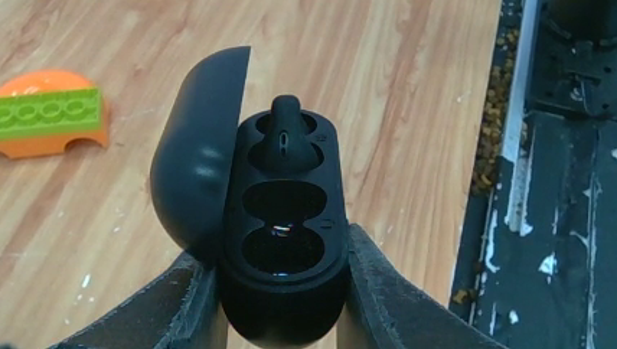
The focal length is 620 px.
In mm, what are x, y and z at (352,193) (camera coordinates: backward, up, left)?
(-415, -13, -29)

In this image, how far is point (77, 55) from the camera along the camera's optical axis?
48.9cm

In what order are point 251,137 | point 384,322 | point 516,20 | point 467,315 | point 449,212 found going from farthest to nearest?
point 516,20 > point 449,212 > point 467,315 > point 251,137 > point 384,322

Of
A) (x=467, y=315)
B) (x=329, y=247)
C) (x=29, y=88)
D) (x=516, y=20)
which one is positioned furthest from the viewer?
(x=516, y=20)

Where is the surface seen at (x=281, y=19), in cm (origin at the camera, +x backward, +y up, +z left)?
(-51.7, 12.9, 2.3)

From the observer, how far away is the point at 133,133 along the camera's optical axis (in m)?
0.443

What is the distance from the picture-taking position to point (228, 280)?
0.106 m

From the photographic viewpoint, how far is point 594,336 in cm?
35.7

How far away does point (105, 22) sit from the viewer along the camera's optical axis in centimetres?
51.2

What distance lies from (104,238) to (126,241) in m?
0.014

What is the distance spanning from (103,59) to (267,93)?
13.6 cm

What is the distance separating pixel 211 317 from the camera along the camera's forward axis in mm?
100

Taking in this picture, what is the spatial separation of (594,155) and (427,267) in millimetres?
151

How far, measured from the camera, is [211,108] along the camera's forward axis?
4.51 inches

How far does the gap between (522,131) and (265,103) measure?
18.8 cm

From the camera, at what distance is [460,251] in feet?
1.291

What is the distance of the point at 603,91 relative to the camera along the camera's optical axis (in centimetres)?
46.2

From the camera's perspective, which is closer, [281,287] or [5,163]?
[281,287]

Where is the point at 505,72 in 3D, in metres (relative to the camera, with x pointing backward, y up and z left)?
(-0.488, 0.079, -0.153)

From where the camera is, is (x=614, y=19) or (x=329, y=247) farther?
(x=614, y=19)

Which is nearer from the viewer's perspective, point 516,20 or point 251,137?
point 251,137

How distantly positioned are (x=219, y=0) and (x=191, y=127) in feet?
1.472

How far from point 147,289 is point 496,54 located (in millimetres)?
451
